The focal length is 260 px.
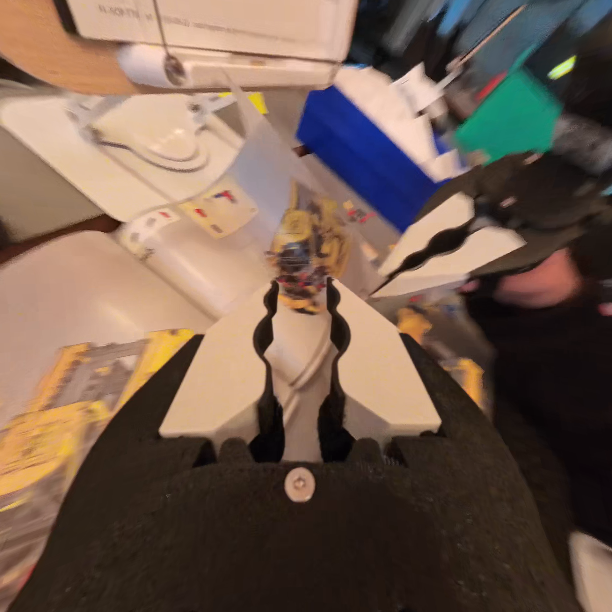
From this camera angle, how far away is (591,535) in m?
0.295

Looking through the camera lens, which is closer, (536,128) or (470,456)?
(470,456)

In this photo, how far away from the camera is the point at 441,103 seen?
209.8 cm

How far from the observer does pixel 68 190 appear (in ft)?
0.717

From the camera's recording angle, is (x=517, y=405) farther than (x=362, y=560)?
Yes

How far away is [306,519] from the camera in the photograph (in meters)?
0.045

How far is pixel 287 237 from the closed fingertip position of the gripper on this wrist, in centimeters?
7.4

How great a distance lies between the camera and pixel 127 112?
0.283 meters

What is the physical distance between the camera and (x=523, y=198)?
179 mm

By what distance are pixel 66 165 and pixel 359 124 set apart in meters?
0.364

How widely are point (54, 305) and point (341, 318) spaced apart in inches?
6.83

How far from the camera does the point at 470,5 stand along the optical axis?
4731 mm

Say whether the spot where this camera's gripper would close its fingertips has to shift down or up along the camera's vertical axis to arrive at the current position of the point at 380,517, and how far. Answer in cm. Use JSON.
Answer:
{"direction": "down", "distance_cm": 5.2}

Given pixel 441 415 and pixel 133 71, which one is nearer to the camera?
pixel 441 415

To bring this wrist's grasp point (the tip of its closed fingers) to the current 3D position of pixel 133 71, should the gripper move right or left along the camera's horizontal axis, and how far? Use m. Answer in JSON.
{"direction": "left", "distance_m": 0.088}

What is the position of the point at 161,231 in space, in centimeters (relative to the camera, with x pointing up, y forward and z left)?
(6.0, 20.7, 11.6)

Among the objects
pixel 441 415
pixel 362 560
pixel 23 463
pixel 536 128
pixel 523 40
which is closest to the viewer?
pixel 362 560

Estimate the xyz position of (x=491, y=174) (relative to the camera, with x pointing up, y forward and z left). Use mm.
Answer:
(99, 194, -140)

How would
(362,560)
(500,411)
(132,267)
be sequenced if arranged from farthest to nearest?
(500,411)
(132,267)
(362,560)

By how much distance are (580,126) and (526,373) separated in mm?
270

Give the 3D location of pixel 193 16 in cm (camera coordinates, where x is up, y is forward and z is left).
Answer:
(16.3, 14.4, 6.3)

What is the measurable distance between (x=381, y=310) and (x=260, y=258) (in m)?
0.175

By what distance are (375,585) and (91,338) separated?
0.185 m

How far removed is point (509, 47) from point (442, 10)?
13.988 ft

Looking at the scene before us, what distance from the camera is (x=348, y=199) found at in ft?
1.439

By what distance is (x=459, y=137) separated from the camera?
3.627 ft

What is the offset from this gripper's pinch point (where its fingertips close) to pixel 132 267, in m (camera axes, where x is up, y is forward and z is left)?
(0.013, 0.034, 0.126)
